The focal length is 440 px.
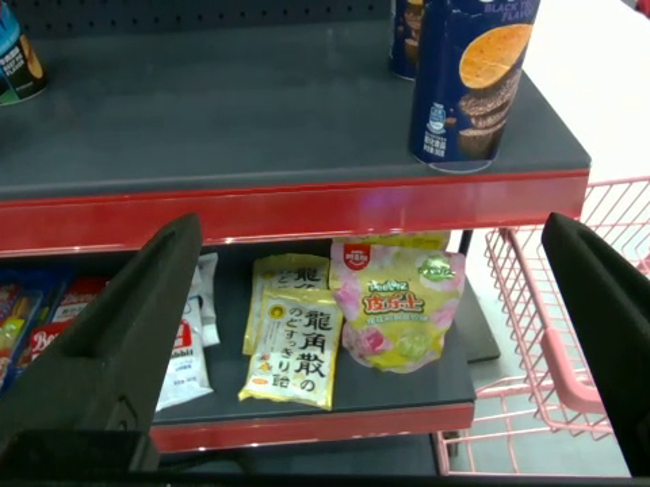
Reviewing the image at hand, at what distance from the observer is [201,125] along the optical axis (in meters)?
0.369

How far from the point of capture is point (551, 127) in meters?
0.333

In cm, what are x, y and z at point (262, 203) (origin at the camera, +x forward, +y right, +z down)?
(31.0, -4.3, -2.7)

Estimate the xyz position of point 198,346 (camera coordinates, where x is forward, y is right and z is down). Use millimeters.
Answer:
(666, -187, 154)

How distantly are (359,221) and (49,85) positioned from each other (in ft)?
1.123

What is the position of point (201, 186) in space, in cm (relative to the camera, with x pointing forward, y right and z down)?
(30.8, -8.5, -3.9)

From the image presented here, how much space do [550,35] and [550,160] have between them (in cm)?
244.4

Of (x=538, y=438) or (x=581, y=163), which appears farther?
(x=538, y=438)

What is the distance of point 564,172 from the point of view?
309mm

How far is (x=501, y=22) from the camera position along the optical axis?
0.236 meters

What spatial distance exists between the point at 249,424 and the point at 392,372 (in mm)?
214

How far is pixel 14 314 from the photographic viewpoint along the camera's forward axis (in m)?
0.718

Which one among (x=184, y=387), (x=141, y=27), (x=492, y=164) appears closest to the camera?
(x=492, y=164)

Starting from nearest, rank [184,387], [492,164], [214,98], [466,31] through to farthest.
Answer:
[466,31], [492,164], [214,98], [184,387]

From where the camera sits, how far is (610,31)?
2.303 meters

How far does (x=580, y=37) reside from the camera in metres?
2.273

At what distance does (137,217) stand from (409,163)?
19.2 centimetres

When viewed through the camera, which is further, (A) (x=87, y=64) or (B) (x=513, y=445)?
(B) (x=513, y=445)

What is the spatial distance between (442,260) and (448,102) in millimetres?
311

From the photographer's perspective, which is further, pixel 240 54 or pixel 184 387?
pixel 184 387

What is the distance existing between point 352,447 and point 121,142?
730 millimetres

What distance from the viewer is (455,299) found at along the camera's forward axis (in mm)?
561

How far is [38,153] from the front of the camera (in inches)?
13.72
